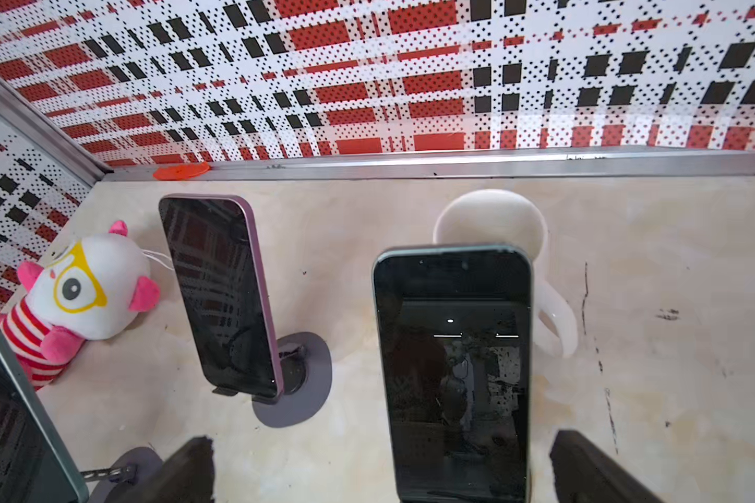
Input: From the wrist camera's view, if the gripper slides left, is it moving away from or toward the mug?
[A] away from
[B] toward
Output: A
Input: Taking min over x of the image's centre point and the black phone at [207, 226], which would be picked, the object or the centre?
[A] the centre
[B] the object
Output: B
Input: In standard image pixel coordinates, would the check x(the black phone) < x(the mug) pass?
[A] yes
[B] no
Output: A
